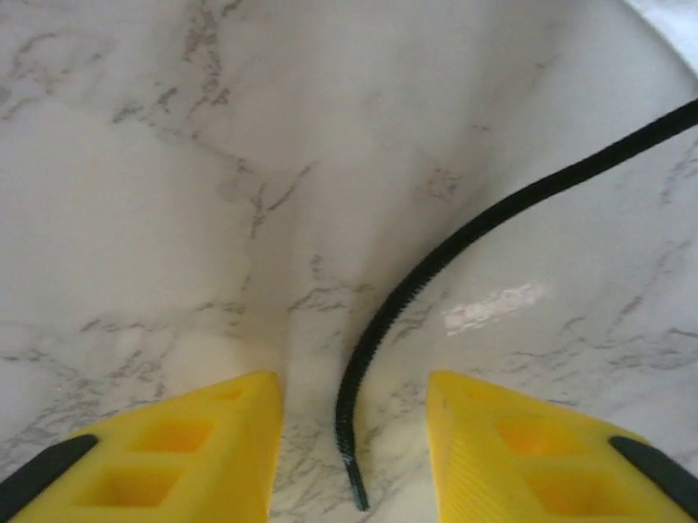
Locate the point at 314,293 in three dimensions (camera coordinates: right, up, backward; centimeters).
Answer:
(-0.7, -0.7, -8.9)

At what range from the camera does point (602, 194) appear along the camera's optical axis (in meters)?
0.096

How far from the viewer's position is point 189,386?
88mm

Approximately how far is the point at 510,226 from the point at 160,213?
7.2cm

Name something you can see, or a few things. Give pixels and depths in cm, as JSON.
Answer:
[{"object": "marble bench", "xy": [164, 163], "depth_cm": 7.9}]

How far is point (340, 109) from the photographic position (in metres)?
0.082

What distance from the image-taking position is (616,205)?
3.81 inches

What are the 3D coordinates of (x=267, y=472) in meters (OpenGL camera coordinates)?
(-0.016, -0.043, -0.086)

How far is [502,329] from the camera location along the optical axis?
3.87 inches

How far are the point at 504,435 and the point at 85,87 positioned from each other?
94 millimetres

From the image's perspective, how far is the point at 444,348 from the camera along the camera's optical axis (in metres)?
0.097

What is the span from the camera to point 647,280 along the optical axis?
0.102m

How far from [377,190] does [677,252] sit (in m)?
0.076

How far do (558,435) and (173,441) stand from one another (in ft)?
0.209

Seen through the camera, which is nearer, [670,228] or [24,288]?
[24,288]

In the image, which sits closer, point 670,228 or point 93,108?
point 93,108

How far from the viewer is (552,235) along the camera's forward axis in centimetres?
9.6
